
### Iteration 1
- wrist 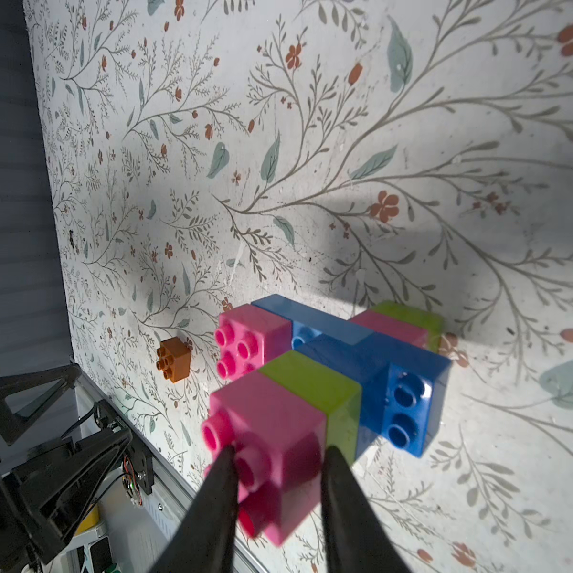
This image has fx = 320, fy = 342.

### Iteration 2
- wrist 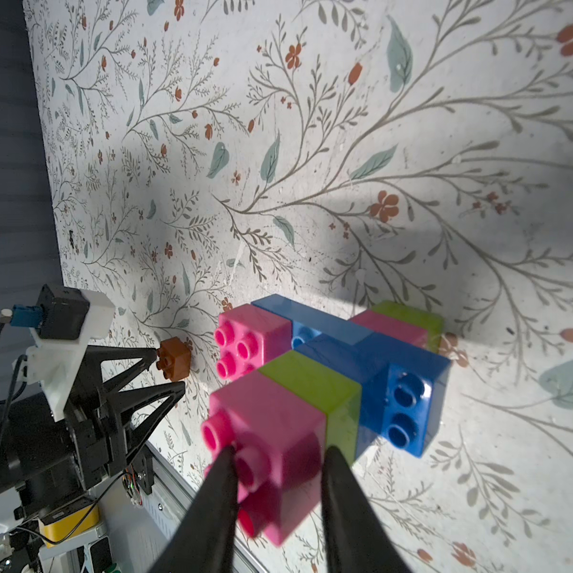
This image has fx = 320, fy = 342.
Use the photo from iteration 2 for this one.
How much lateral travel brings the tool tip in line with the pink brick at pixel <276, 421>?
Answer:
Left by 3 mm.
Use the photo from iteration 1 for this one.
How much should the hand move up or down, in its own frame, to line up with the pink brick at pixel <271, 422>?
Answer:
Up by 16 mm.
